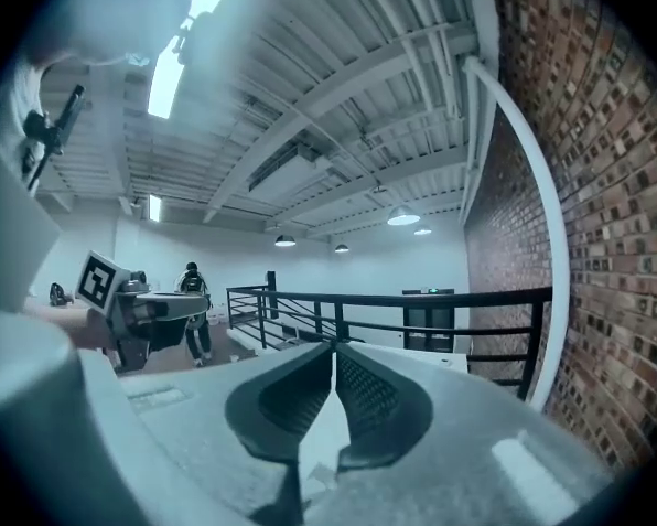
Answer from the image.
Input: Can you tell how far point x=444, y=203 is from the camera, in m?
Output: 3.78 metres
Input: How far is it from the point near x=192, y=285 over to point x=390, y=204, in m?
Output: 5.01 metres
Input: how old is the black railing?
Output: can't tell from a photo
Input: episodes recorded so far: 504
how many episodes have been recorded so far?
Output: 504 episodes
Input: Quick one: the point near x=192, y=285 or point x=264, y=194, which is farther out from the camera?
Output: point x=264, y=194
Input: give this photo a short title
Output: gripper view of an industrial-style room
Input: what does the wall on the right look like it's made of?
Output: it looks like it's made of brick.
